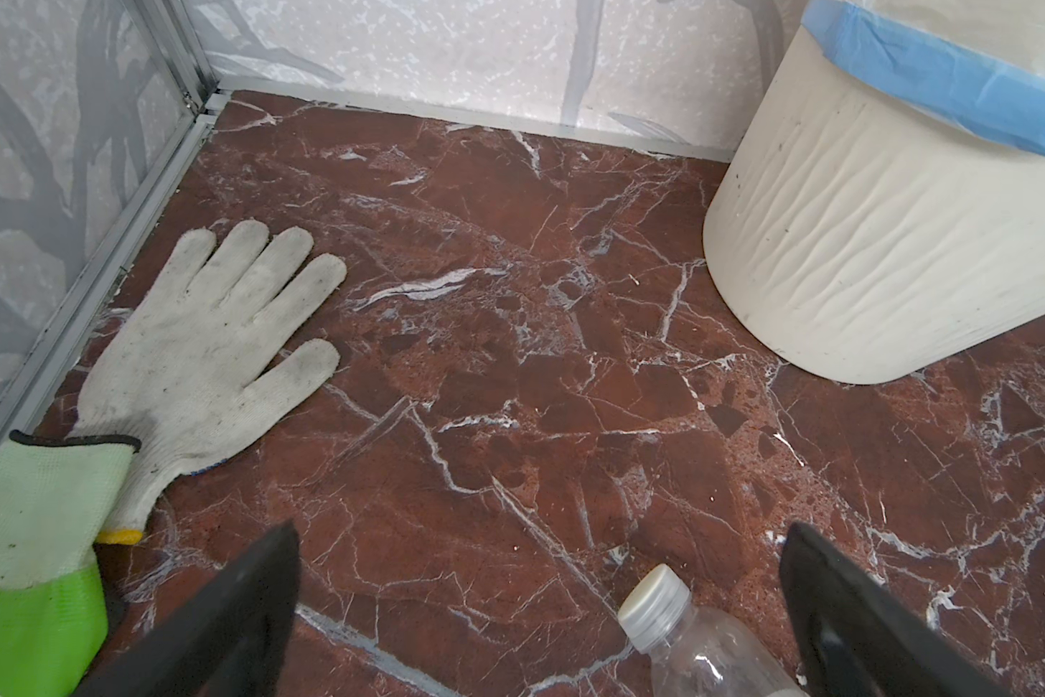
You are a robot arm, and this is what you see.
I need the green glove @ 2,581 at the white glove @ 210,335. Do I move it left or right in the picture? right
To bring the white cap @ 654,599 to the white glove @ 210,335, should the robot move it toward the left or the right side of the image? left
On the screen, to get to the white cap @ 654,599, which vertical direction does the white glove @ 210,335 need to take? down
